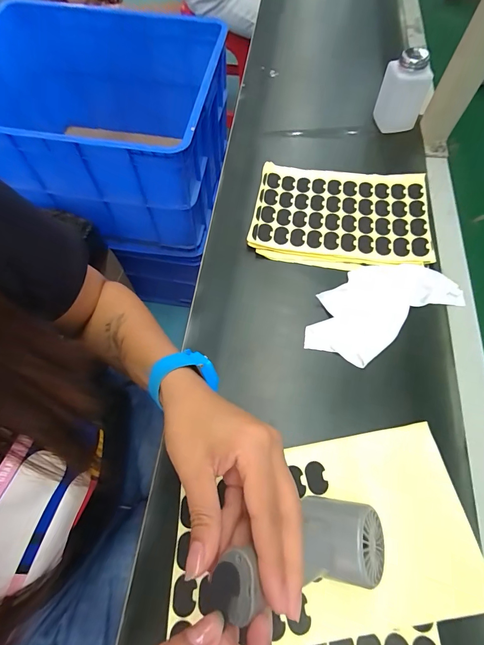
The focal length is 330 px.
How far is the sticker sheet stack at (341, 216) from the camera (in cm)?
45.2
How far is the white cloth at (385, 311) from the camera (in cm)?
38.6
